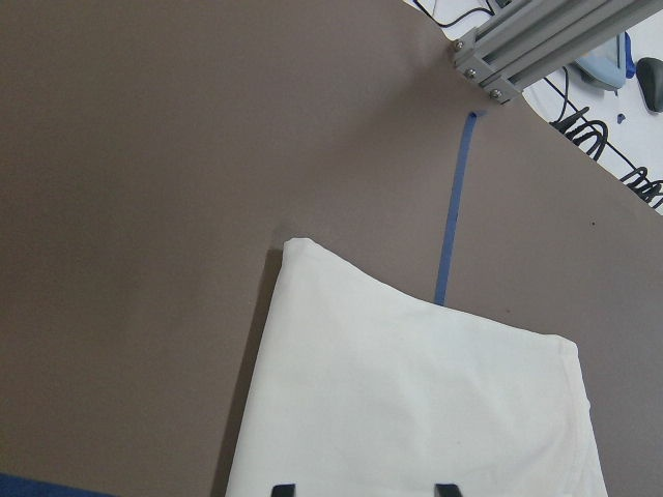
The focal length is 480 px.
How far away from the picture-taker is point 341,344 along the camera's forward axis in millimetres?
300

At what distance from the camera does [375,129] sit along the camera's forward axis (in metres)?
0.36

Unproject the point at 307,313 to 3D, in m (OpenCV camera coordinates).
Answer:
(-0.015, 0.037, 0.292)

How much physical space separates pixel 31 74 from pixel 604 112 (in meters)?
0.81

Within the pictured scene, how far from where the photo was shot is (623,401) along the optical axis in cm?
45.4

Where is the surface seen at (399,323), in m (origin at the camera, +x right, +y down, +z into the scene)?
(0.046, 0.049, 0.329)

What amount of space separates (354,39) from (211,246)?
20.5 centimetres

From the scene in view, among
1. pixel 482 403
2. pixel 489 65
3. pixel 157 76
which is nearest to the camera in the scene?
pixel 157 76

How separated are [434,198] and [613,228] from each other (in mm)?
261

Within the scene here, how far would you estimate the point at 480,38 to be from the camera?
398mm

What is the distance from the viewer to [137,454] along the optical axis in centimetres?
22.8

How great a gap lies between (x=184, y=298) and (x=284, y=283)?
0.194 ft

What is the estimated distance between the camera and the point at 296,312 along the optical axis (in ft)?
0.94

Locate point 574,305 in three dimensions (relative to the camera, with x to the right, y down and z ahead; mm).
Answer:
(224, 51, 446)

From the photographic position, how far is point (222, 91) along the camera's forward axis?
0.974 ft

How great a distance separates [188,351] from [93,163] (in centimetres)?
10.9

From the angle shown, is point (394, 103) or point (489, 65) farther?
point (489, 65)

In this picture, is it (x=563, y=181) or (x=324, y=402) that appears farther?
(x=563, y=181)

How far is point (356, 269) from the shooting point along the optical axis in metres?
0.32

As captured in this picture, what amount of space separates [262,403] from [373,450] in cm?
8.0

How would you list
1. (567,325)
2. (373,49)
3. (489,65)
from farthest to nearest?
(567,325) → (489,65) → (373,49)

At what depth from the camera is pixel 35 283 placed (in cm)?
22.2

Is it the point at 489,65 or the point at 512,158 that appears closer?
the point at 489,65
